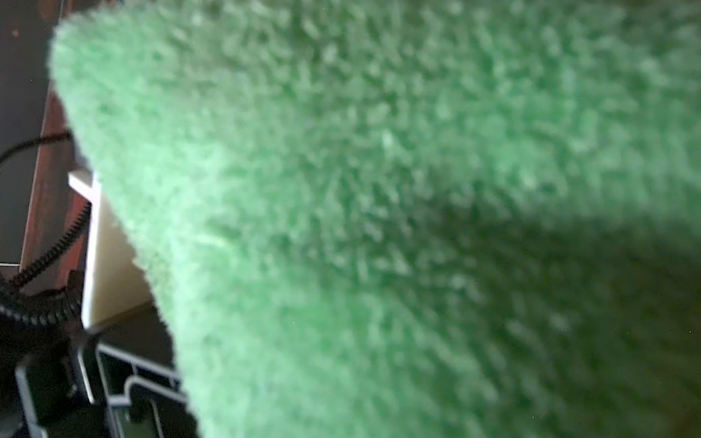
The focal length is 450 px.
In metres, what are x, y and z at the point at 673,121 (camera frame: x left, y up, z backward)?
(-0.033, 0.010, -0.049)

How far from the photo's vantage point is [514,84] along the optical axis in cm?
4.9

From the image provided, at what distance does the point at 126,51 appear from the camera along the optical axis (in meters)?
0.053

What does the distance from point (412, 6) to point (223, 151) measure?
0.086 feet

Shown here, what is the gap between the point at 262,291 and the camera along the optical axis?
0.050 metres

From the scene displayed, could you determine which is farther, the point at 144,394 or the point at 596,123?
the point at 144,394

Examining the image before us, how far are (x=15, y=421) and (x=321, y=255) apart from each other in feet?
0.672

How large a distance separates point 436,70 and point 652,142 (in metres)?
0.023

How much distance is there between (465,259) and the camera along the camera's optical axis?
0.163ft

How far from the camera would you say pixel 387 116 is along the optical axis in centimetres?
4.9

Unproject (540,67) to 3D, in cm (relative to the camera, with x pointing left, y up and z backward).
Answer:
(-2.0, 1.5, -4.8)

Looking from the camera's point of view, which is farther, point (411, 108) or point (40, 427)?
point (40, 427)

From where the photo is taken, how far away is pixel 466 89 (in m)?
0.049

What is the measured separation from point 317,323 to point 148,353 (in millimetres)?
103

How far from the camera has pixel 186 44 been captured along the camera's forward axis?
51mm

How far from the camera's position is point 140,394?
0.136 m
